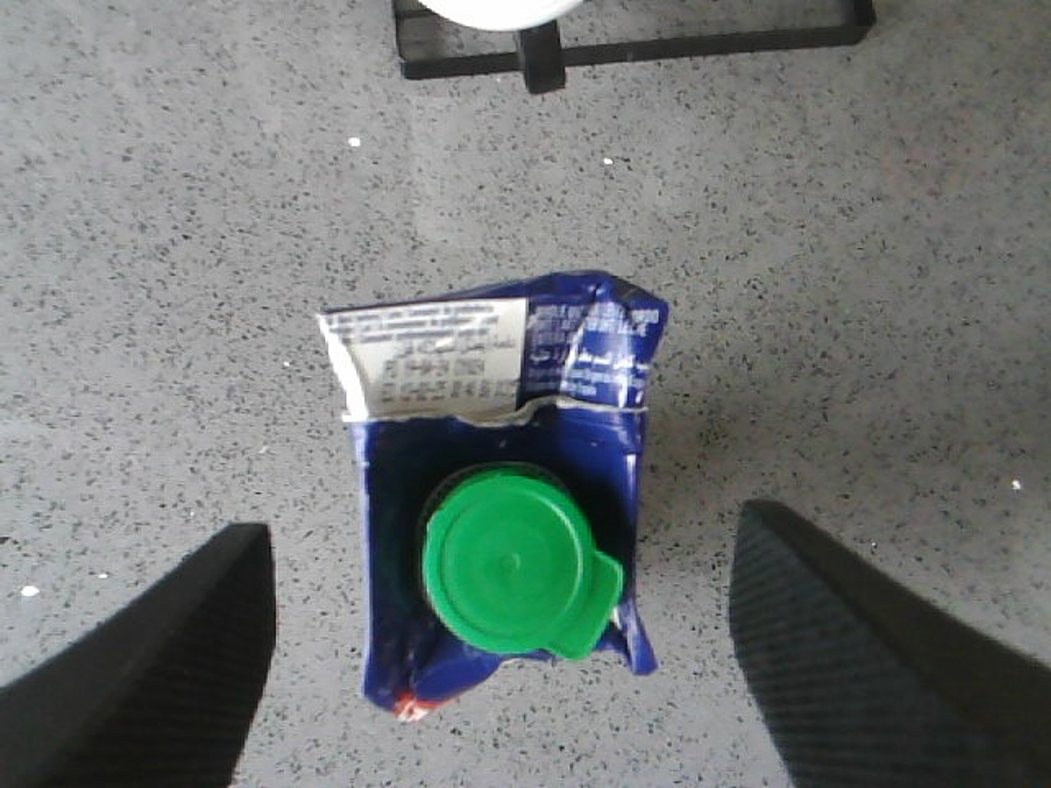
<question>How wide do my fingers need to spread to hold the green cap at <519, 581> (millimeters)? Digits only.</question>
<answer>37</answer>
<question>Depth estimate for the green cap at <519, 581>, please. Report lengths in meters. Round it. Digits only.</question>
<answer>0.15</answer>
